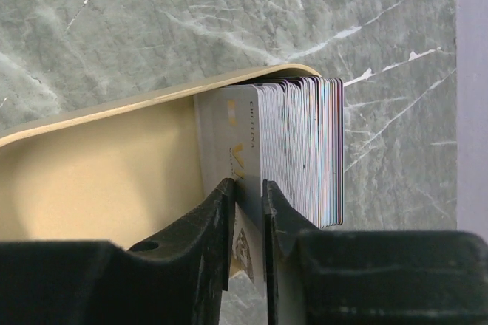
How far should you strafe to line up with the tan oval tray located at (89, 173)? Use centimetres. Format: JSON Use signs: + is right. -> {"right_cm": -7.9}
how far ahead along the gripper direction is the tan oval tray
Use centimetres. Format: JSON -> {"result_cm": 0.9}
